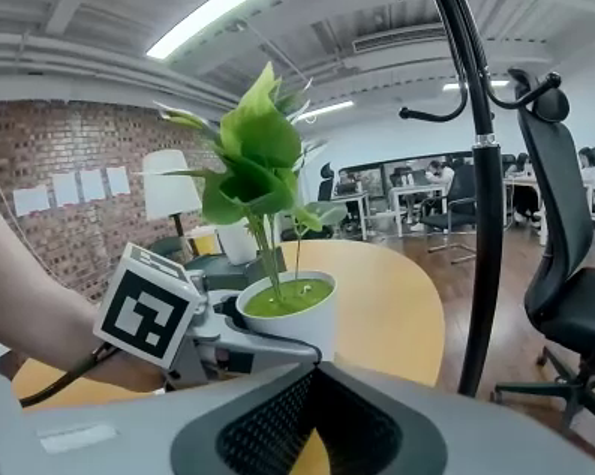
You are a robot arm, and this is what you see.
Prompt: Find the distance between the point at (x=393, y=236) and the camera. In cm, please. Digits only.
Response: 345

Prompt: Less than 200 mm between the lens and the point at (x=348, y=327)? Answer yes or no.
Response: No.

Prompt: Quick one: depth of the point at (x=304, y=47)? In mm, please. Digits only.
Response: 2647

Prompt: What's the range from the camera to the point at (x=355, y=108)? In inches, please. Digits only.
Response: 178

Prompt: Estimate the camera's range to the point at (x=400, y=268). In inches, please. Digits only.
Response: 18

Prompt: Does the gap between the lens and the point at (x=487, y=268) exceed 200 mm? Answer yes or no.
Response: Yes.

